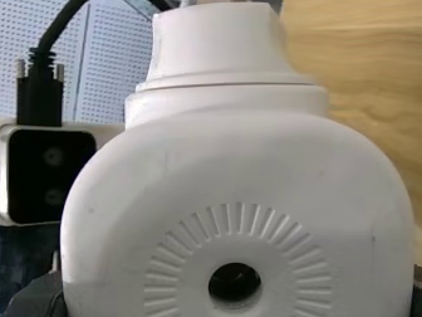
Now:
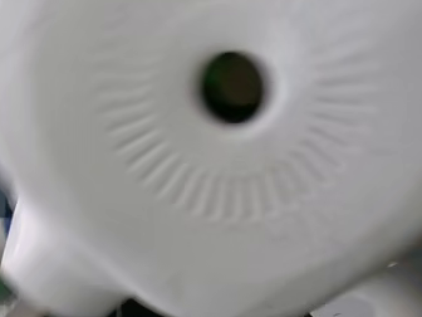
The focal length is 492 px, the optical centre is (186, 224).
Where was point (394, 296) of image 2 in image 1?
out of view
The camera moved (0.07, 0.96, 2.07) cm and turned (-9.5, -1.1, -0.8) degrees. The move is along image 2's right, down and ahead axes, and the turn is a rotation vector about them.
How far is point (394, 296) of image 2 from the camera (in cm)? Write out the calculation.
In image 1: out of view, so can't triangulate
Estimated depth: about 40.0 cm
